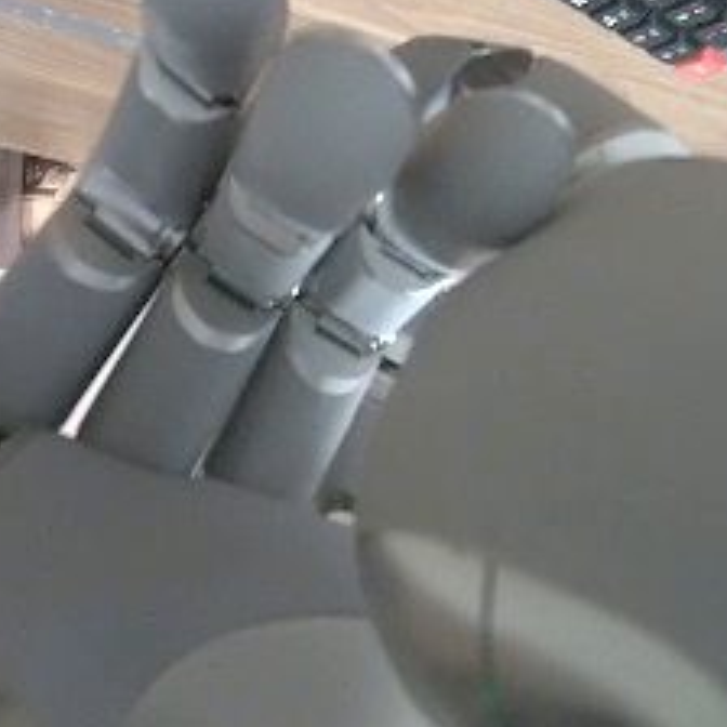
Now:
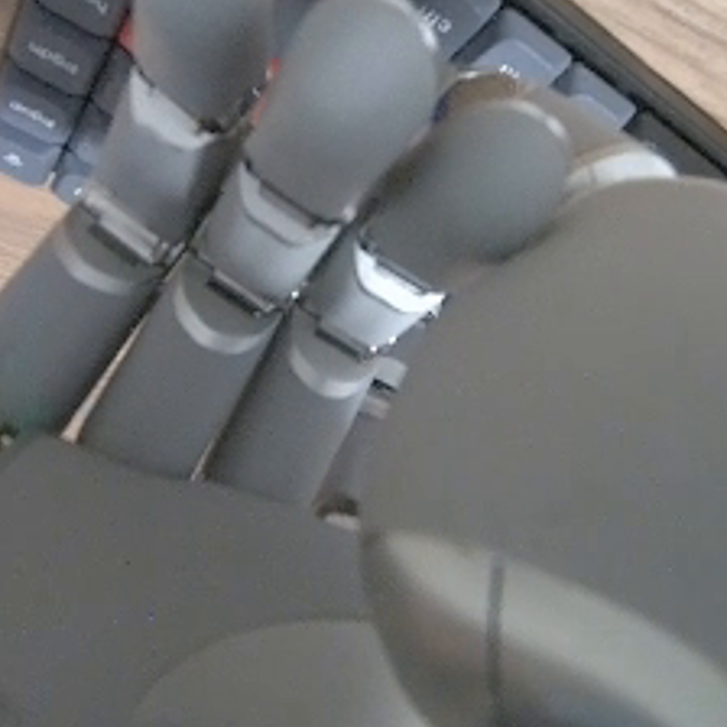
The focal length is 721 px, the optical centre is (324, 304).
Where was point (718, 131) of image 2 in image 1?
out of view
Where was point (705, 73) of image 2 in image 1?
out of view
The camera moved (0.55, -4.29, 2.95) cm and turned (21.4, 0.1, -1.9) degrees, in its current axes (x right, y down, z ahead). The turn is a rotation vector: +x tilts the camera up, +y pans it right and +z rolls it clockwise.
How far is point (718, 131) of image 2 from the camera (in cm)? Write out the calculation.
In image 1: out of view, so can't triangulate
Depth by eye: about 16.5 cm
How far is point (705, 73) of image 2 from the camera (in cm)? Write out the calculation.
In image 1: out of view, so can't triangulate
Depth by eye: about 15.8 cm
